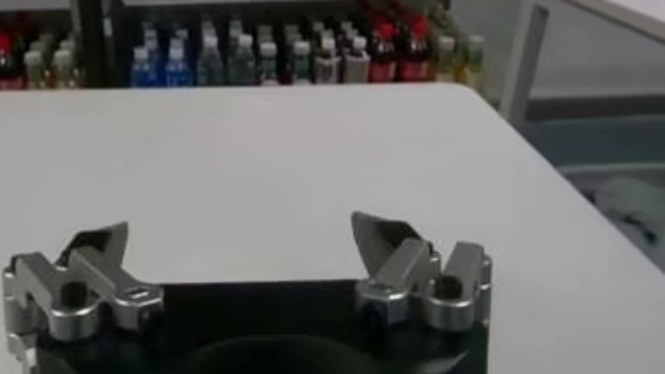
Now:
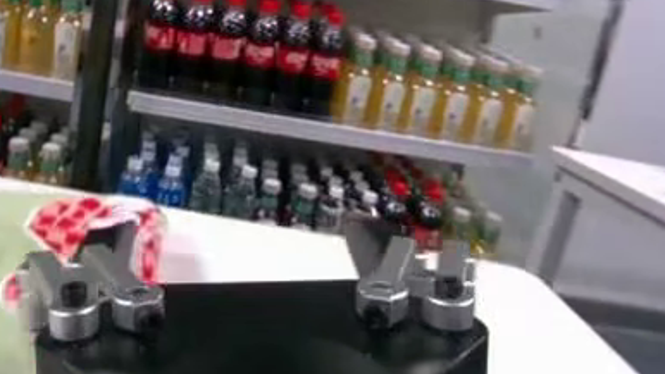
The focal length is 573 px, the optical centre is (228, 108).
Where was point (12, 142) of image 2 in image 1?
[27, 56]
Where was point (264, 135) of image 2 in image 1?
[254, 4]
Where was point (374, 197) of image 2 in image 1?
[364, 42]
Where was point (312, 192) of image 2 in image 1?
[306, 48]
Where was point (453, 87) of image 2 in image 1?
out of view
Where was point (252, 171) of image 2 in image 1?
[248, 39]
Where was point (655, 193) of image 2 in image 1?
out of view
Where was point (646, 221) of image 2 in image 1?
[600, 18]
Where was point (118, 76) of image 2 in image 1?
out of view
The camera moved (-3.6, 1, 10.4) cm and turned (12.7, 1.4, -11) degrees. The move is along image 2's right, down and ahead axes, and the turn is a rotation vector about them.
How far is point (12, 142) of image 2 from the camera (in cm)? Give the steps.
Same point in image 1: (27, 56)
Lens distortion: small
With the camera's turn undone = (27, 56) rotated by (-12.7, -1.4, 11) degrees = (13, 144)
Disparity in y = 144 - 142 = 2 px, too small to triangulate
Depth by eye: about 121.9 cm
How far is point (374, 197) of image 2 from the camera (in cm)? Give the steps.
Same point in image 1: (364, 42)
Lens distortion: small
With the camera's turn undone = (364, 42) rotated by (-12.7, -1.4, 11) degrees = (348, 195)
Disparity in x = 348 - 374 = -26 px
Pixels from centre = 348 - 228 = 120 px
Depth = (focal length * move right - pixels from centre * move ahead) / disparity = (573 * (-3.6) - 120 * 10.4) / (-26) = (-2062.8 - 1248) / (-26) = -3310.8 / (-26) = 127.3 cm
